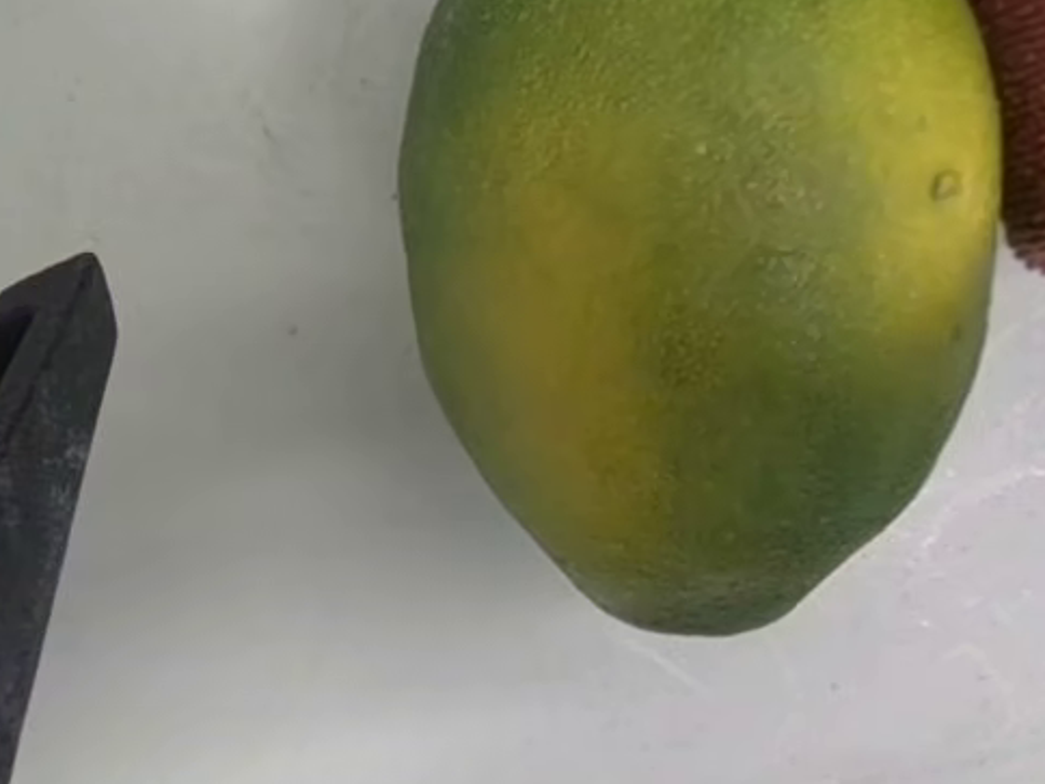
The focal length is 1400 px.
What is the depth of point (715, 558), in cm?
13.9
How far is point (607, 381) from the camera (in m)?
0.130
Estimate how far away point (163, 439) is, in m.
0.192
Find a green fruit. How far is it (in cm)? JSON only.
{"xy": [698, 180], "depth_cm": 12.5}
